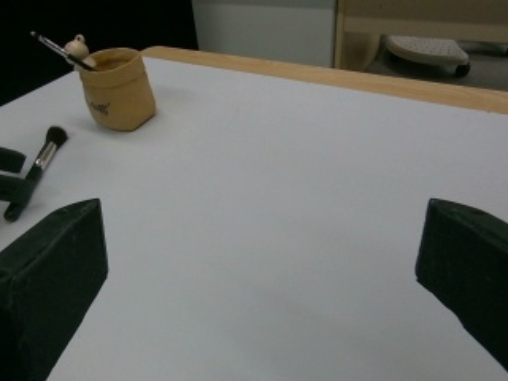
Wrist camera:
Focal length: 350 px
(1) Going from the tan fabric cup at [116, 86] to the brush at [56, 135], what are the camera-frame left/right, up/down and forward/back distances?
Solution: 8.2 cm left, 4.9 cm down and 3.1 cm forward
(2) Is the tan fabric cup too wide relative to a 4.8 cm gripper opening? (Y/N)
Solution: Y
